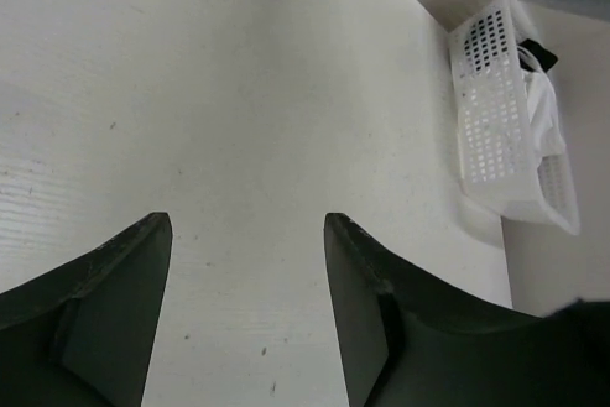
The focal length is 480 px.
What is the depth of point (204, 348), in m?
0.305
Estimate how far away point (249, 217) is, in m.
0.359
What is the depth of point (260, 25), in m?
0.418
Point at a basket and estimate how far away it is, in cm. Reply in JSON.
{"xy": [501, 176], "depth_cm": 65.4}
